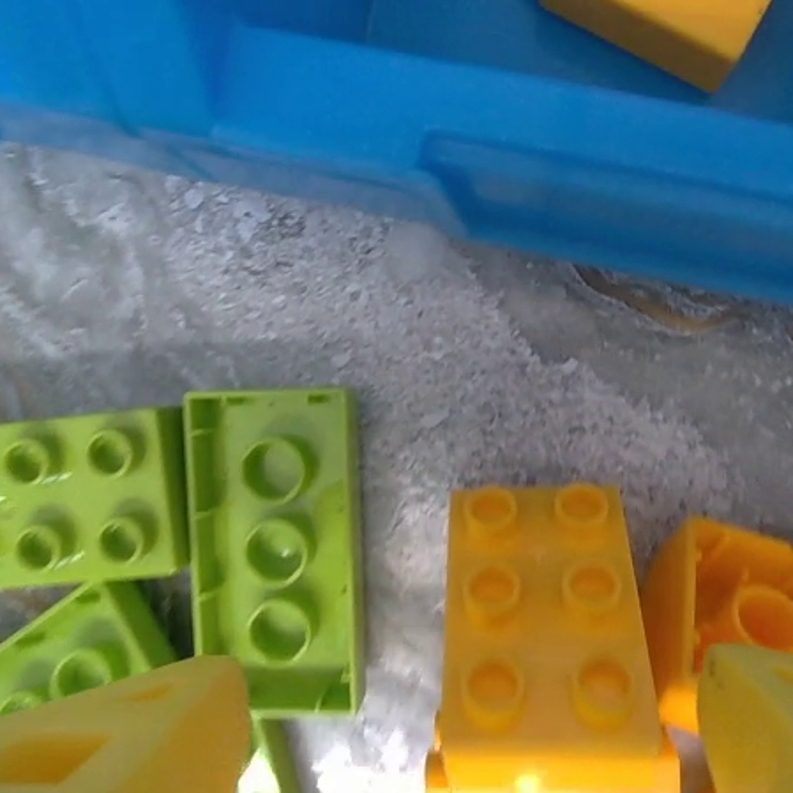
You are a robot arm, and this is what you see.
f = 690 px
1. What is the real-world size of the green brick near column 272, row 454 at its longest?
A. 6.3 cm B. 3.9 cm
A.
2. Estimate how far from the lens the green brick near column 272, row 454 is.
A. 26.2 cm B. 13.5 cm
B.
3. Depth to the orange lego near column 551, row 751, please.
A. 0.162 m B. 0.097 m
B.
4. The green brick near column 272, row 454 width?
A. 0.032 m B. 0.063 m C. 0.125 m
A.
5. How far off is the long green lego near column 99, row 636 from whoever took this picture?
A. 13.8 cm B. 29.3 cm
A.
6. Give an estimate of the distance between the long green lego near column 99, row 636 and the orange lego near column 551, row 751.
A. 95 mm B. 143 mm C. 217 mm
A.
